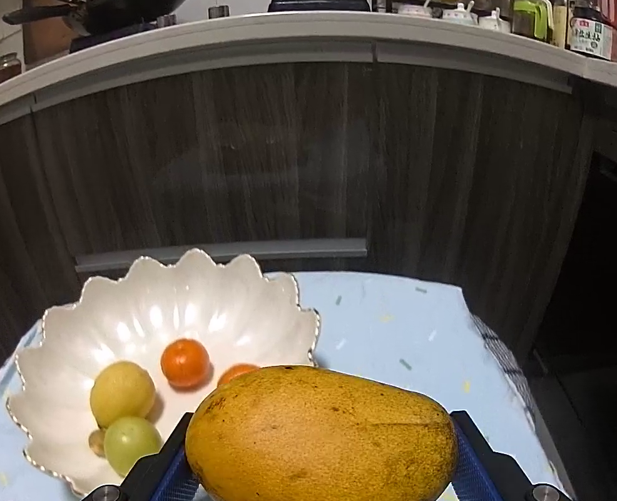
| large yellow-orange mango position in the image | (320, 455) |
